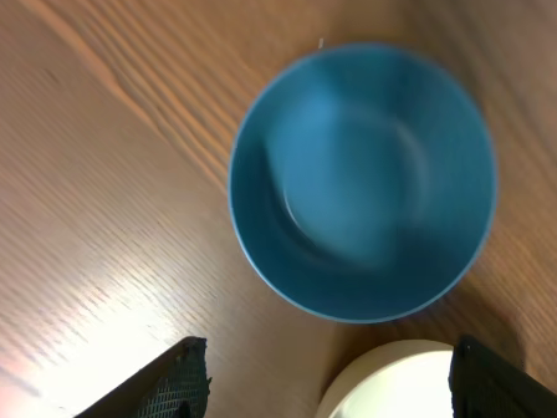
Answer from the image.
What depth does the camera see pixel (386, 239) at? approximately 0.305 meters
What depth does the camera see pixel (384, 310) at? approximately 0.251 meters
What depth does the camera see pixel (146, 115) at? approximately 0.290 meters
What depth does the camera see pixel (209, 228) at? approximately 0.298 meters
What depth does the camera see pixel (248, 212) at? approximately 0.254 meters
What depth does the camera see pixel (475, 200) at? approximately 0.259 meters
